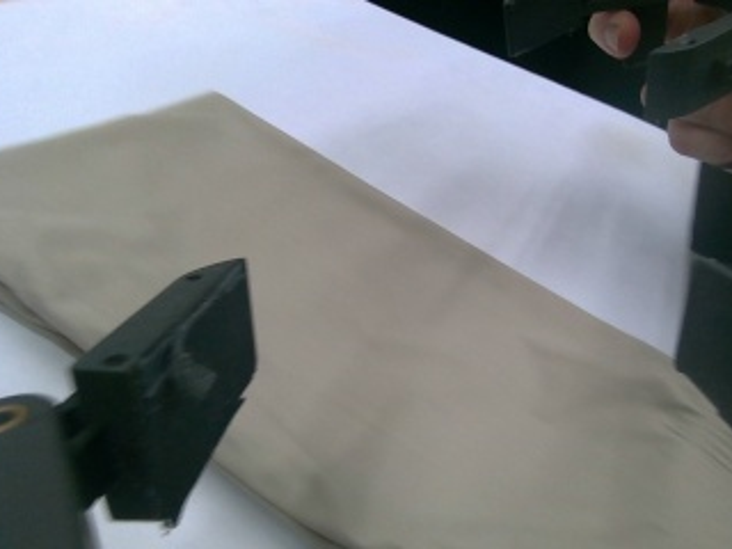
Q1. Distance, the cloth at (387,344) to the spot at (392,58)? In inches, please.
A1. 12.4 in

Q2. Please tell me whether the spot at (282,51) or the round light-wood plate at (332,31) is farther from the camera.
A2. Round light-wood plate not visible

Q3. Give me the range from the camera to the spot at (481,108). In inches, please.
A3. 16.0 in

